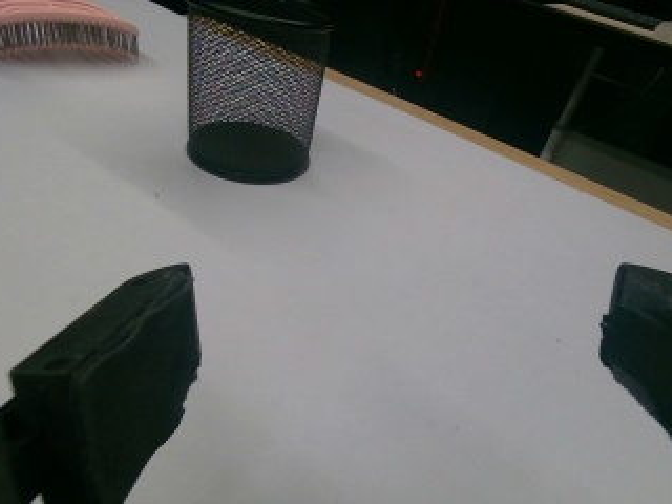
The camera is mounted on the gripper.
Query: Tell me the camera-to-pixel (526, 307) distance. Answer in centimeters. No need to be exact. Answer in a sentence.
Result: The distance from the camera to pixel (526, 307) is 24 cm.
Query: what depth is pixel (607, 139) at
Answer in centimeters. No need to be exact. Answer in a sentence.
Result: Along the camera's viewing axis, pixel (607, 139) is 152 cm out.
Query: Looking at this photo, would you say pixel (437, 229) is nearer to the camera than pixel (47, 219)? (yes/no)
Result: no
